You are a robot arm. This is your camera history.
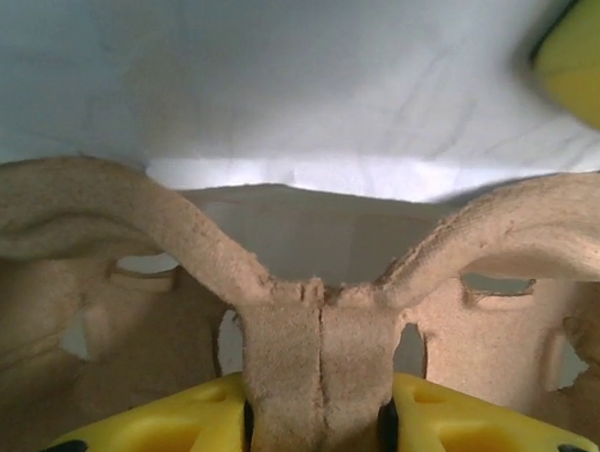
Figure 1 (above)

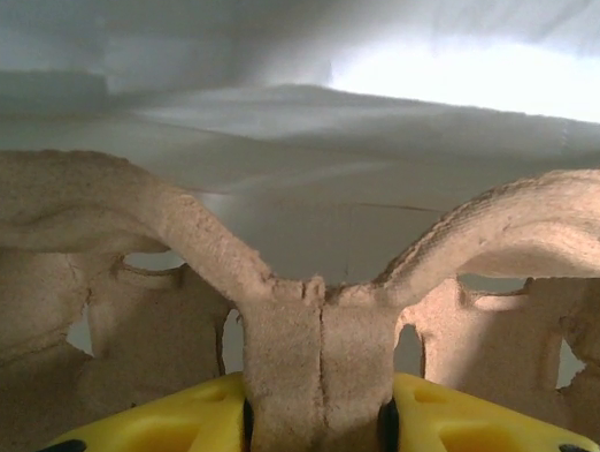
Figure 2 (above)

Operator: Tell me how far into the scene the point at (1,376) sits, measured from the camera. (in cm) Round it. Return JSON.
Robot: {"result_cm": 11}
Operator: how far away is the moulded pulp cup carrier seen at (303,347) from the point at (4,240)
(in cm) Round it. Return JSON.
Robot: {"result_cm": 6}
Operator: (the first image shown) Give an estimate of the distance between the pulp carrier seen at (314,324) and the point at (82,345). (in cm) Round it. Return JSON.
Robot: {"result_cm": 8}
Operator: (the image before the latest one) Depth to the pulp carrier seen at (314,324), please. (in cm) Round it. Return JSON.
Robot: {"result_cm": 7}
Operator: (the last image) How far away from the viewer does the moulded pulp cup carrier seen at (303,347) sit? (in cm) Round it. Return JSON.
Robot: {"result_cm": 7}
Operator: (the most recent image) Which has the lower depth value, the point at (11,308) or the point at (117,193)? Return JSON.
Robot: {"result": "point at (117,193)"}
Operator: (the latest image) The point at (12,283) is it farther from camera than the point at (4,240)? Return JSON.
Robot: {"result": true}
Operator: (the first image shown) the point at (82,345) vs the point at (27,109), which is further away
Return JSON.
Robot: {"result": "point at (82,345)"}
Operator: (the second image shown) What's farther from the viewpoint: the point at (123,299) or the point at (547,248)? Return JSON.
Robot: {"result": "point at (123,299)"}
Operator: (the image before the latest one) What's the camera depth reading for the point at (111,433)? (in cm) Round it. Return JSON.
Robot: {"result_cm": 7}
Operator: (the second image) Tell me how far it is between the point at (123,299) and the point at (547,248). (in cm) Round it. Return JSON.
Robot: {"result_cm": 9}
